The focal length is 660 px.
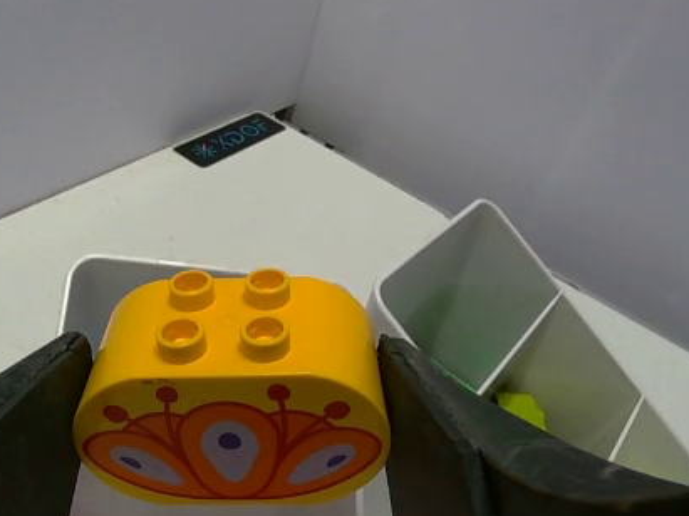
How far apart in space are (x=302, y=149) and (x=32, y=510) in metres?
0.473

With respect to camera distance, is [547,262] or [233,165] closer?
[233,165]

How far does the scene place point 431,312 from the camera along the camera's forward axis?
0.324 metres

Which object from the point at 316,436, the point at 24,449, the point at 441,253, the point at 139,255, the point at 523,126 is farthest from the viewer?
the point at 523,126

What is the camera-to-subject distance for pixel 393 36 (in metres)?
0.562

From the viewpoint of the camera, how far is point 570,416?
1.034 feet

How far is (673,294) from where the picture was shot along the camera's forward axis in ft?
1.739

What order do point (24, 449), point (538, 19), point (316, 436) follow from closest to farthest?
point (24, 449), point (316, 436), point (538, 19)

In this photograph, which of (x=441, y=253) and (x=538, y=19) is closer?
(x=441, y=253)

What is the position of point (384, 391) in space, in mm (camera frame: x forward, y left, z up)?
(139, -8, -28)

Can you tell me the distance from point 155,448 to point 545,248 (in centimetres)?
48.6

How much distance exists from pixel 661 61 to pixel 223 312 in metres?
0.437

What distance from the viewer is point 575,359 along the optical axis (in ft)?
0.994

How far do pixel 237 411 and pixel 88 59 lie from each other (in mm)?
340

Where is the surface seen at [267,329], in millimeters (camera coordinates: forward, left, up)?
(126, 15, -14)

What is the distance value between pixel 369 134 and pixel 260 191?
16.0cm

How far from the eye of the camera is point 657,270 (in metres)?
0.528

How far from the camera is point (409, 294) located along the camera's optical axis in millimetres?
273

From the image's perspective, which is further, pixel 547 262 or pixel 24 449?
pixel 547 262

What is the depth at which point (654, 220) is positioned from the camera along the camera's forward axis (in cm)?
51.5

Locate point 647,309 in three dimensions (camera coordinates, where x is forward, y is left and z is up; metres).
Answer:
(0.542, -0.234, -0.040)

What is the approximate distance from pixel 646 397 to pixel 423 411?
0.721ft

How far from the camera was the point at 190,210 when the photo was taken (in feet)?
1.482
